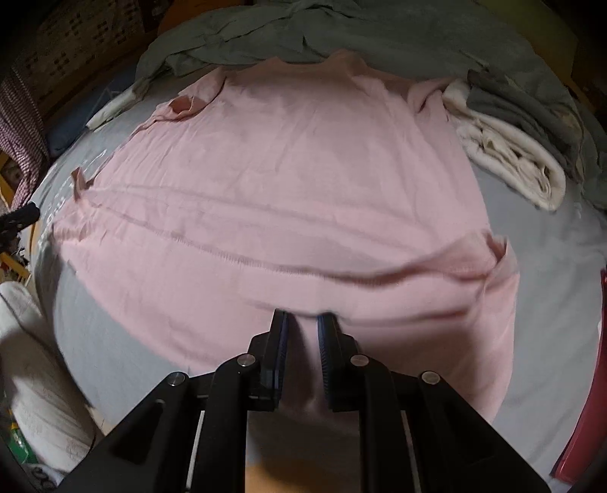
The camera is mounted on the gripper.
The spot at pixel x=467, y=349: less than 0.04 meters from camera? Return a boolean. False
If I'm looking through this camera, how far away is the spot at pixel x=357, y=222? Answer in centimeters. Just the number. 14.5
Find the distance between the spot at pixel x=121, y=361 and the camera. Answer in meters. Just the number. 0.113
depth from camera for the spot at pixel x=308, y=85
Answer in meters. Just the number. 0.279
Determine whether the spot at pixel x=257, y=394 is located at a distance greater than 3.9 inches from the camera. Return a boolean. False
